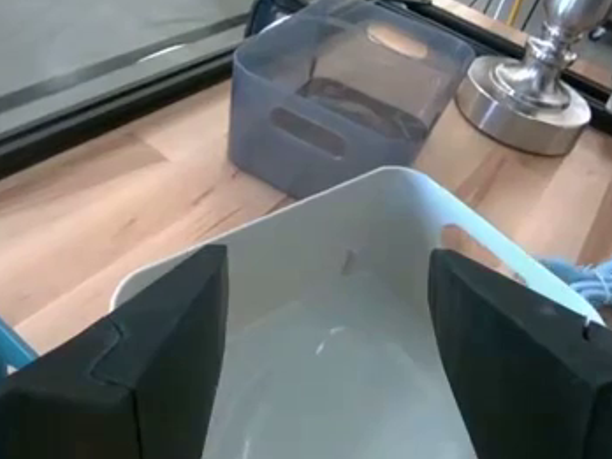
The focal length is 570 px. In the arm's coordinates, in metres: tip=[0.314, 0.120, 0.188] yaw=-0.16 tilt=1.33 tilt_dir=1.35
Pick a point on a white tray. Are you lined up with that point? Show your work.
White tray: pixel (361, 273)
Going straight down, the gripper lands: below the image
Offset right in the image: about 0.082 m
Offset up in the image: about 0.178 m
Image right, in the arm's axes = (cos(yaw), sin(yaw)) = (cos(-0.16), sin(-0.16)) = (0.987, -0.159)
Image up, in the arm's axes = (-sin(yaw), cos(yaw)) = (0.159, 0.987)
Move = offset right * image right + offset up * image up = 0.082 * (0.987, -0.159) + 0.178 * (0.159, 0.987) = (0.109, 0.163) m
Goal = tip + move = (0.314, 0.120) + (0.109, 0.163) = (0.423, 0.283) m
Distance to move = sqrt(0.109^2 + 0.163^2) = 0.196 m
Lined up (within 0.02 m)? 0.196 >= 0.02, so no
